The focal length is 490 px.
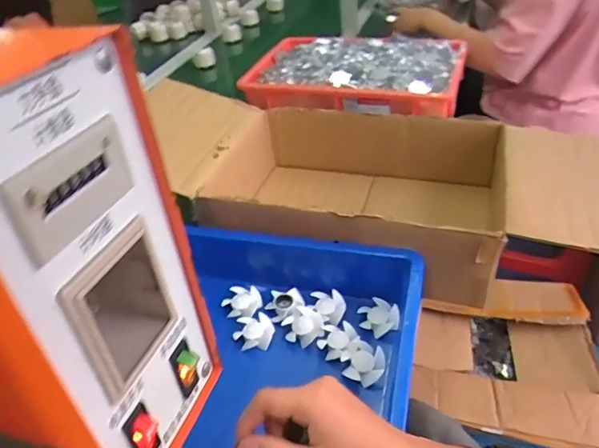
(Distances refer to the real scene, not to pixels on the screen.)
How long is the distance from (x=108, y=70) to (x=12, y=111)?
0.144 feet

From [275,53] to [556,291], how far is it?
0.932 metres

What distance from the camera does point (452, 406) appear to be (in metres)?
1.040

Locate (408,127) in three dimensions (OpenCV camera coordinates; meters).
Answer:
(0.163, -0.144, 0.731)

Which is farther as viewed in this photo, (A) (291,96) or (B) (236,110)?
(A) (291,96)

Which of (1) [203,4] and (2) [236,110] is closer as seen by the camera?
(2) [236,110]

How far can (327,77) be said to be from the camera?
0.984m

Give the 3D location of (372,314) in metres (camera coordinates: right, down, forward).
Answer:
(0.086, 0.105, 0.571)

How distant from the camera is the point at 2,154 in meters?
0.134

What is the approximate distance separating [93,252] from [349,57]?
3.171ft

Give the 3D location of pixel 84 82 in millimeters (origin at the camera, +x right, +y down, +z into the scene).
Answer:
(-71, -47, 161)

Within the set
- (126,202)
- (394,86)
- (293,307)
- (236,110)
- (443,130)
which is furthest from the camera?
(394,86)

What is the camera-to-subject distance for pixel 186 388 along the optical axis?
24.0 centimetres

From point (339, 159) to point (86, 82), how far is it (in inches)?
25.91

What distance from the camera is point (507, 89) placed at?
1286 mm

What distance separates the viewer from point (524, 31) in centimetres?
108.9

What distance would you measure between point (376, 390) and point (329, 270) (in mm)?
159

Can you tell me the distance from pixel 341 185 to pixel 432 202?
0.154m

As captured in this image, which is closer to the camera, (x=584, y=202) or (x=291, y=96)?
(x=584, y=202)

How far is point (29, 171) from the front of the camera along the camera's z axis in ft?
0.465

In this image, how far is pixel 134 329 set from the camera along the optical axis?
0.216m

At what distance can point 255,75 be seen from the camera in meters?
1.087

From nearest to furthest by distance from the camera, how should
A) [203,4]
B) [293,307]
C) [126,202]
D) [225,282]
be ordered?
[126,202]
[293,307]
[225,282]
[203,4]
